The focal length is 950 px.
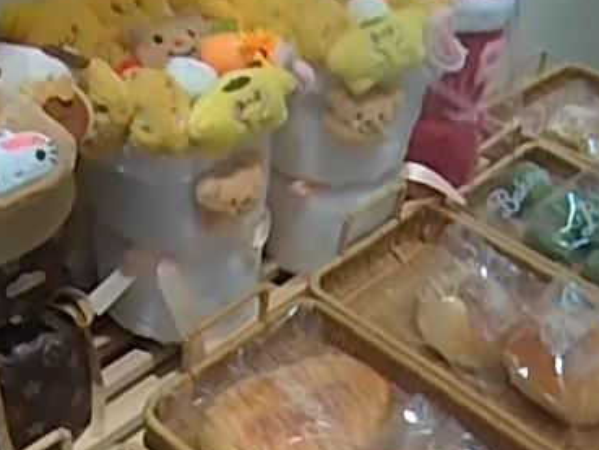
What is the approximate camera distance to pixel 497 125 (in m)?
1.155

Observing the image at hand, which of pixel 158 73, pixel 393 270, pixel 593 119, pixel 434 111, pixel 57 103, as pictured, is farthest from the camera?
pixel 593 119

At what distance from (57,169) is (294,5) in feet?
1.082

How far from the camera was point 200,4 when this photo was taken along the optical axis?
78.9 cm

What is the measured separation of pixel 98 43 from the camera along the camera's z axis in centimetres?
75.3

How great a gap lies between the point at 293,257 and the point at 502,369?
24.3 cm

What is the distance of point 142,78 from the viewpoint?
706mm

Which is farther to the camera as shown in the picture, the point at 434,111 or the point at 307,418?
the point at 434,111

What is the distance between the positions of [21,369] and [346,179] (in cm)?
34.1

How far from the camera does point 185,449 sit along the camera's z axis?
66.5cm

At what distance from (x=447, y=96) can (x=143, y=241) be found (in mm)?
408

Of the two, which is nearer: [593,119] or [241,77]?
[241,77]

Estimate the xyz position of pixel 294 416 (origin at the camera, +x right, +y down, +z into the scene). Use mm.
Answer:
(-4, 148, 725)

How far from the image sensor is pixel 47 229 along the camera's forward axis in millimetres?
612

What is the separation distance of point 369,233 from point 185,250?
0.678ft

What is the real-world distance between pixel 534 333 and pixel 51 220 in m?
0.400

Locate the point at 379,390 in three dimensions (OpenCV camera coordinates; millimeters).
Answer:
(63, 131, 740)

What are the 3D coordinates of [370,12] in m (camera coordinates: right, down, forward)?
(0.063, -0.187, 0.849)

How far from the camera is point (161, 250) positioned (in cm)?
77.7

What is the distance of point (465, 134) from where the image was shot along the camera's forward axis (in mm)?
1072

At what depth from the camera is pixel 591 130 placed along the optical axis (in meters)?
1.126

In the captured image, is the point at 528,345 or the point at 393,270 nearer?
the point at 528,345

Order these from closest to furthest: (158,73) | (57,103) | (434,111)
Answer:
(57,103), (158,73), (434,111)
